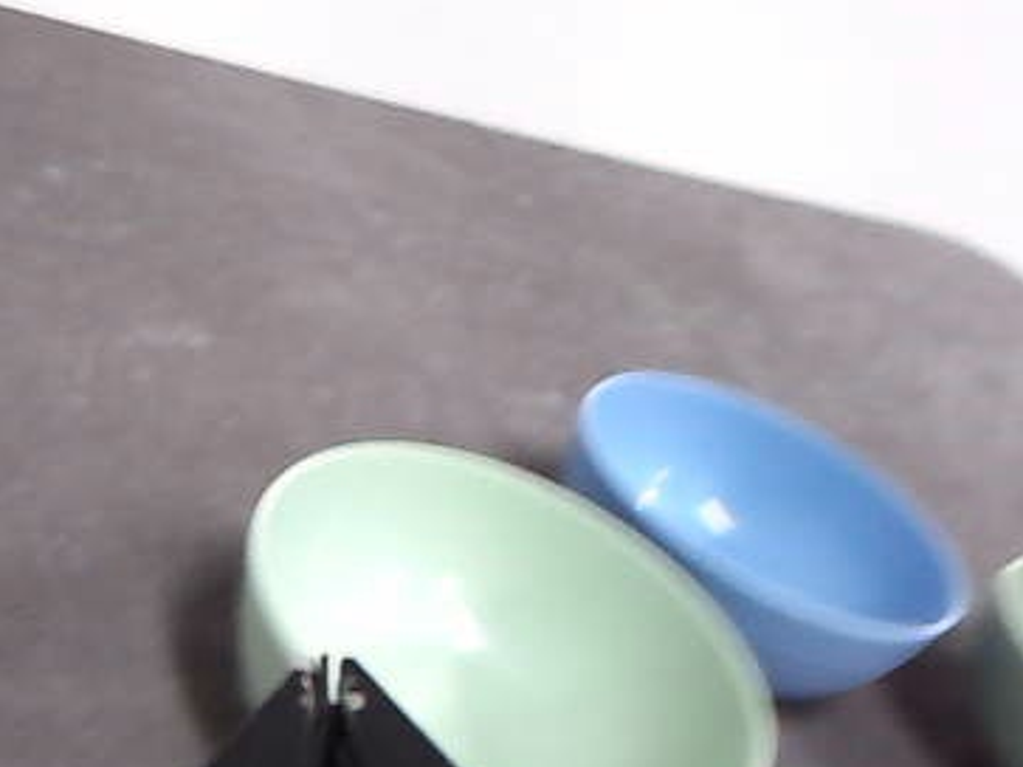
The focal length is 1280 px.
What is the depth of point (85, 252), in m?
0.528
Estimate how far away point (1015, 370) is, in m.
0.883
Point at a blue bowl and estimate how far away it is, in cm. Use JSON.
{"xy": [765, 531], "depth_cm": 49.0}
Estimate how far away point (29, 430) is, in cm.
40.7
